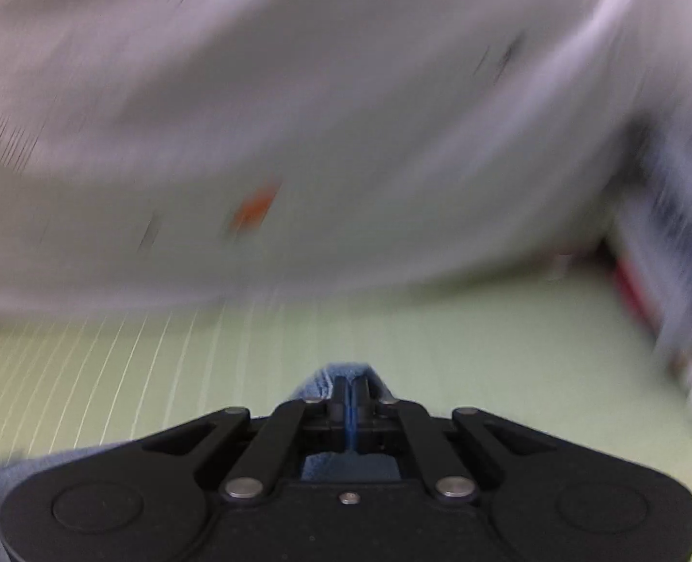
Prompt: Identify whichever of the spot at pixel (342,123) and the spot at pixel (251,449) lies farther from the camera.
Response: The spot at pixel (342,123)

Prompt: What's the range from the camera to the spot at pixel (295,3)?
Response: 228 mm

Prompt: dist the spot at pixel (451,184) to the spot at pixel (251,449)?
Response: 349 mm

